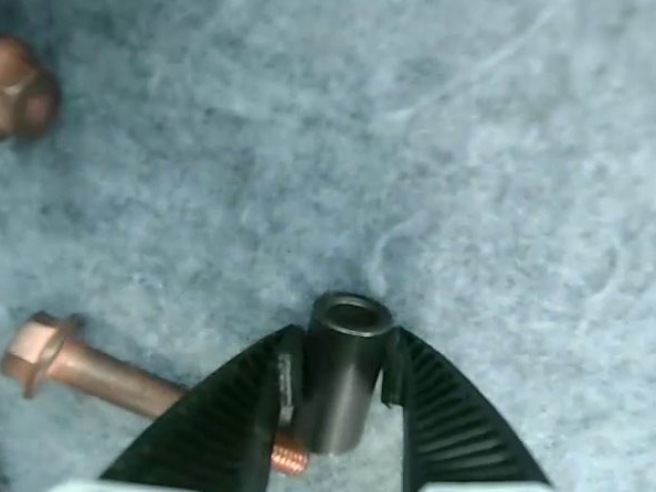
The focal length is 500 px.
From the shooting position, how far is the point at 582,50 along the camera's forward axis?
3.69 inches

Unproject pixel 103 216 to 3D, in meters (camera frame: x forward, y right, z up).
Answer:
(0.111, -0.049, 0.006)

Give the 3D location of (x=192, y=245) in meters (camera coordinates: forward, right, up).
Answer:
(0.112, -0.030, 0.000)

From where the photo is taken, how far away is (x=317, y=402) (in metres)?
0.112

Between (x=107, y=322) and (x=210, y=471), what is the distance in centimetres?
5.5

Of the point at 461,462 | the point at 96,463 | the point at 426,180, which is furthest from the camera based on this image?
the point at 96,463

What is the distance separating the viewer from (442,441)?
8.6 centimetres

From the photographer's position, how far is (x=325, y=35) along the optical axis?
0.312ft

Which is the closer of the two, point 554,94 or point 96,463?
point 554,94

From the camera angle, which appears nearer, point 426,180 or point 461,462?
point 461,462

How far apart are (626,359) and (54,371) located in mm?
132

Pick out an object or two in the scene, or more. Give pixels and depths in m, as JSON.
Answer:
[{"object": "copper bolt", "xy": [92, 369], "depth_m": 0.115}, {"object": "black sleeve", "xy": [346, 369], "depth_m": 0.107}]

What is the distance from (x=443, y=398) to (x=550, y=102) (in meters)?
0.062

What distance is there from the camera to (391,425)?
12.9cm

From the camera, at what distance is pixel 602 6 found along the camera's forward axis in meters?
0.091

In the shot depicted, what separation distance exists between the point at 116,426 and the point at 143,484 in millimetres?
64

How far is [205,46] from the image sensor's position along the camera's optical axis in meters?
0.097

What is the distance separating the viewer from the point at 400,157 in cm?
10.3
